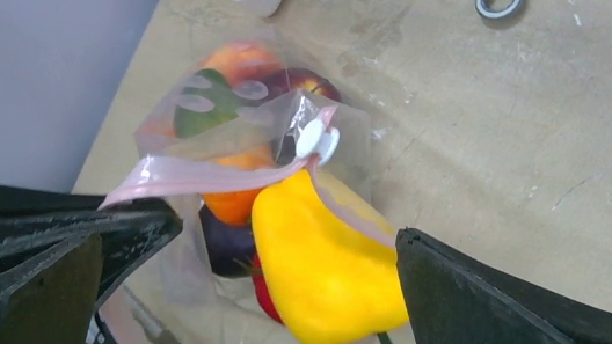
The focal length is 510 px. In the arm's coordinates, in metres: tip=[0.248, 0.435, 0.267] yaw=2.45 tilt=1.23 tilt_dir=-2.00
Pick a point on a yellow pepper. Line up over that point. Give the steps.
Yellow pepper: pixel (329, 268)
Spot straight below the gripper: (374, 275)
Gap right in the picture: about -0.019 m
Gap up in the picture: about 0.005 m
Picture right, in the arm's axes = (cos(yaw), sin(yaw)) = (cos(2.45), sin(2.45)) = (-0.770, 0.638)
Picture up, in the arm's axes = (-sin(yaw), cos(yaw)) = (-0.638, -0.770)
Move = gap right * picture right + gap up * picture up = -0.019 * (-0.770, 0.638) + 0.005 * (-0.638, -0.770) = (0.011, -0.016) m
New position = tip + move = (0.248, 0.435) + (0.011, -0.016) = (0.259, 0.419) m
Length of the move = sqrt(0.011^2 + (-0.016)^2) = 0.019 m
Lined up before the move (within 0.02 m)? 0.019 < 0.02, so yes
